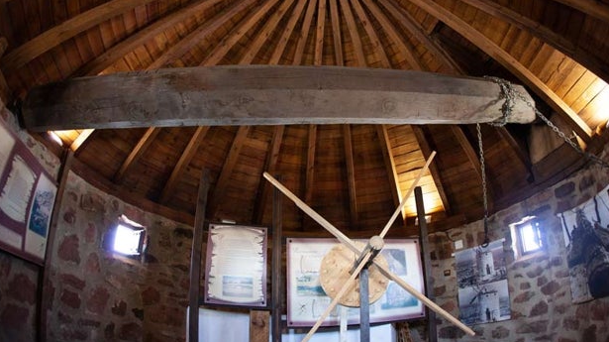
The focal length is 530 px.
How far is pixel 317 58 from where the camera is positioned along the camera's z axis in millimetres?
8059

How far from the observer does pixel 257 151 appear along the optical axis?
9220 mm

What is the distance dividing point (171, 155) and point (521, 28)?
544 centimetres

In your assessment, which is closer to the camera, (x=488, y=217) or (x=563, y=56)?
(x=563, y=56)

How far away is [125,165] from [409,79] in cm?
448

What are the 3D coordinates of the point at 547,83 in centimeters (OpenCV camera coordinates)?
(316, -113, 694)

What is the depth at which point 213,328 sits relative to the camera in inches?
295

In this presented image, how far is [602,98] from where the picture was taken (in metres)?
6.50

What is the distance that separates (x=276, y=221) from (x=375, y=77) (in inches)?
122

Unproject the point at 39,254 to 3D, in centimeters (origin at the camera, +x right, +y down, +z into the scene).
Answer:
(-311, 98, 628)

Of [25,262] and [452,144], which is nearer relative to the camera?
[25,262]

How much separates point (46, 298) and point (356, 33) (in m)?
5.34

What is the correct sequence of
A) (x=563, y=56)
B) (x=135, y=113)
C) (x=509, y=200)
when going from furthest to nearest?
(x=509, y=200) > (x=563, y=56) > (x=135, y=113)

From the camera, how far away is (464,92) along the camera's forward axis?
5.74 meters

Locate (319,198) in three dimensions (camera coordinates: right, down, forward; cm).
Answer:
(27, 50, 970)

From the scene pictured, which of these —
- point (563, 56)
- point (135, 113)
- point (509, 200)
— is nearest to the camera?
point (135, 113)

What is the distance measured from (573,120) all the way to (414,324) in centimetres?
393

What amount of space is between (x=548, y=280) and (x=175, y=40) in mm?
5935

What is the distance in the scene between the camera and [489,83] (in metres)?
5.89

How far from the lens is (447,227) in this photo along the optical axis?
28.9 ft

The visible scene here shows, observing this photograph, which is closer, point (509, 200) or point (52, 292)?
point (52, 292)

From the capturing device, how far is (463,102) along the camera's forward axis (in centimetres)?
574

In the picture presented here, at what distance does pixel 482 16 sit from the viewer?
7.04 metres
